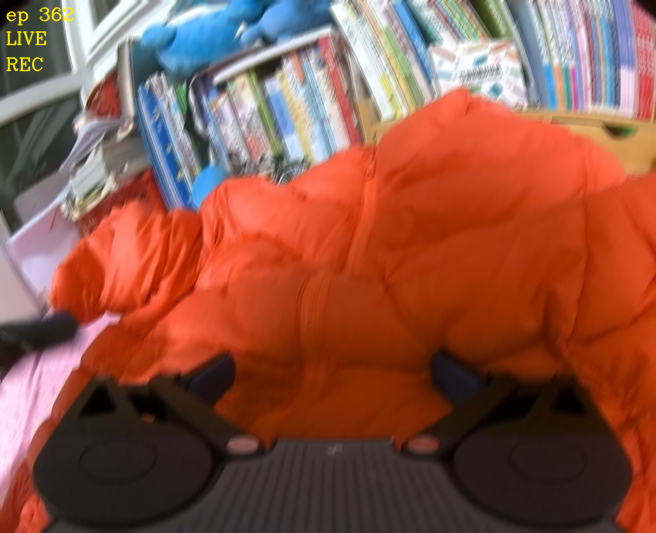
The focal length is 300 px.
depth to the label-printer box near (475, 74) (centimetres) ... 27
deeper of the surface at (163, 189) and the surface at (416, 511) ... surface at (163, 189)
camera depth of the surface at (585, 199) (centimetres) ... 9
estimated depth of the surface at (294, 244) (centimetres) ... 23
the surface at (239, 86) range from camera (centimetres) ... 37
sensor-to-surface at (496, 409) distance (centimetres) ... 7
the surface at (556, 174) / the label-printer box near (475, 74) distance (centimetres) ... 24
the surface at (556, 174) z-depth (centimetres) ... 12
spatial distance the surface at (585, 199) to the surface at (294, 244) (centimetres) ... 19
